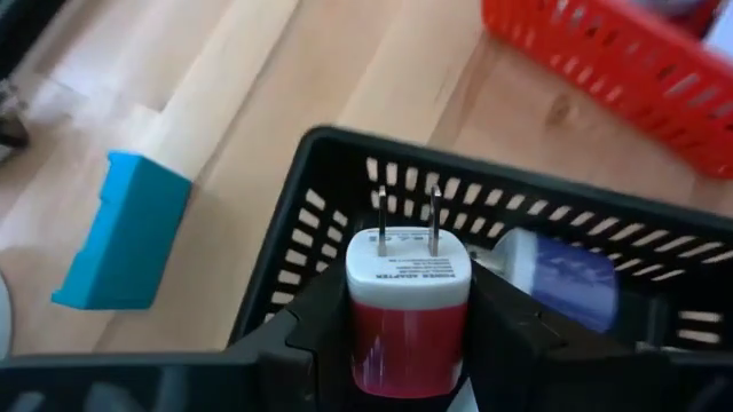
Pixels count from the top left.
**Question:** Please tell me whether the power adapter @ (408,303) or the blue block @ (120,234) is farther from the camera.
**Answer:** The blue block

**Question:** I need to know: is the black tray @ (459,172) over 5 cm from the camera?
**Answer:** Yes

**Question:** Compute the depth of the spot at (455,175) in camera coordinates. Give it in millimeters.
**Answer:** About 113 mm

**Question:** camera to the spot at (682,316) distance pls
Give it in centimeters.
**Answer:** About 13.4 cm

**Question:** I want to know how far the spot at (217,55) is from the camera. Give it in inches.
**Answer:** About 7.7 in

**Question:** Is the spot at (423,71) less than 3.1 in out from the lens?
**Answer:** No

